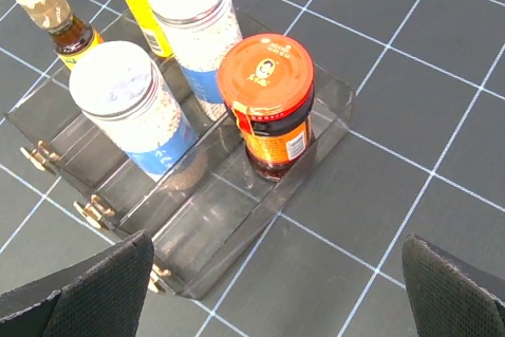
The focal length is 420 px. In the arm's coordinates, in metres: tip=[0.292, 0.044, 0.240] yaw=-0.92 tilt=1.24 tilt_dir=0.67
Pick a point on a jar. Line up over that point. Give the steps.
Jar: at (267, 100)
Where the gripper would land: (298, 308)
Gap right in the picture ≈ -0.014 m
Gap up in the picture ≈ 0.117 m
Picture right, in the arm's axes = (cos(yaw), sin(yaw)) = (cos(-0.92), sin(-0.92)) = (0.606, -0.796)
Picture up, in the arm's axes = (-sin(yaw), cos(yaw)) = (0.796, 0.606)
Move = gap right × picture right + gap up × picture up = -0.014 × (0.606, -0.796) + 0.117 × (0.796, 0.606) = (0.085, 0.082) m
Goal = tip + move = (0.292, 0.044) + (0.085, 0.082) = (0.377, 0.126) m
Distance to move = √(0.085² + 0.082²) = 0.118 m
Lined up before moving (within 0.02 m)? 0.118 ≥ 0.02, so no
